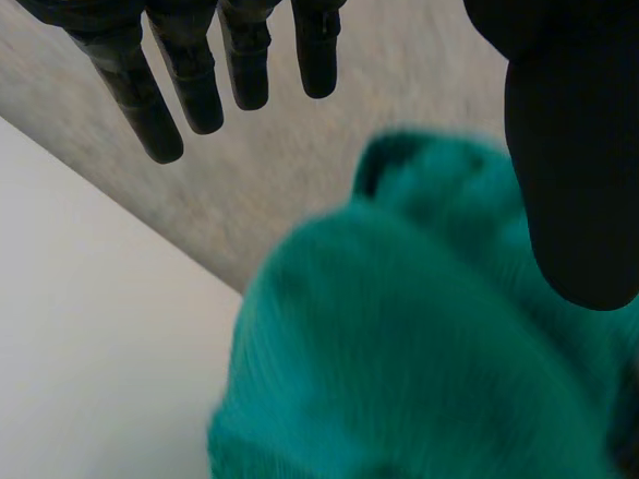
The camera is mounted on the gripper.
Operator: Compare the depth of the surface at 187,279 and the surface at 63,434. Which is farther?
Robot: the surface at 187,279
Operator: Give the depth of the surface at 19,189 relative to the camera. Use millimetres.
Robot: 424 millimetres
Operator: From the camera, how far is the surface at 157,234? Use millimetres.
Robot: 505 millimetres
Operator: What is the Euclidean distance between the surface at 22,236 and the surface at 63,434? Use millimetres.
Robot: 185 millimetres
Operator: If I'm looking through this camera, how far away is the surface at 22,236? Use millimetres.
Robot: 392 millimetres
